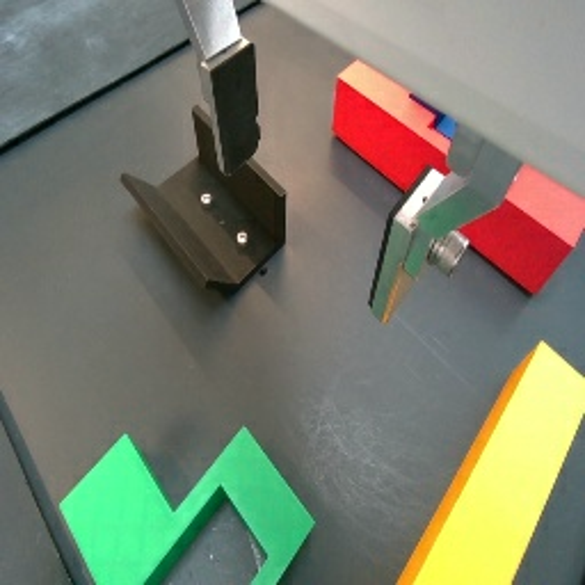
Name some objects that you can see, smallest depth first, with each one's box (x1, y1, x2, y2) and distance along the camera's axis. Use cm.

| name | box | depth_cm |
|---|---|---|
| yellow block | [398, 343, 585, 585] | 19.7 |
| green block | [59, 430, 315, 585] | 20.2 |
| red block | [462, 165, 585, 292] | 27.2 |
| black metal bracket | [121, 107, 286, 292] | 32.4 |
| blue block | [434, 114, 457, 139] | 33.4 |
| red block | [334, 62, 450, 192] | 33.8 |

